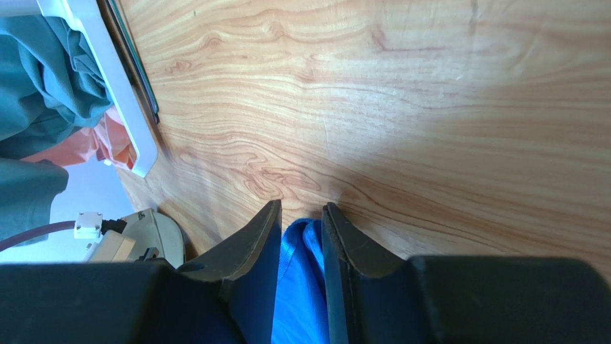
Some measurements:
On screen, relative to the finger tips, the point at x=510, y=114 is higher.
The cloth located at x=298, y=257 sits 1.5 inches from the gripper's fingertips.
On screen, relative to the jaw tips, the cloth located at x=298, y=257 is lower.
